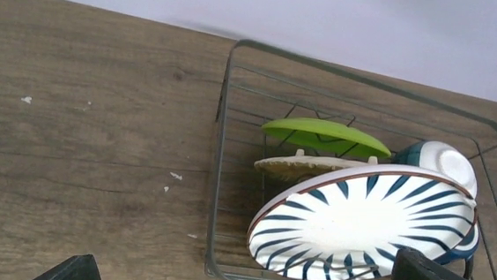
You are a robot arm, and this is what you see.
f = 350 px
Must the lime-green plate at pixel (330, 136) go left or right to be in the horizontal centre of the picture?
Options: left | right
left
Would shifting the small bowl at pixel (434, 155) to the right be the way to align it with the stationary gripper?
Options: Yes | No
No
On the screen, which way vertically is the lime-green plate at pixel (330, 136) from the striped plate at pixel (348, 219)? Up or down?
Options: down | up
up
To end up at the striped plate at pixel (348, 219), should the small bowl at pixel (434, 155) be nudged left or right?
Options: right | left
left
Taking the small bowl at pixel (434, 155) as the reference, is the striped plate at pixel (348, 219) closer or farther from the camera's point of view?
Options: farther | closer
closer
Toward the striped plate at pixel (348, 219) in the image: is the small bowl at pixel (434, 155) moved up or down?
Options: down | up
down
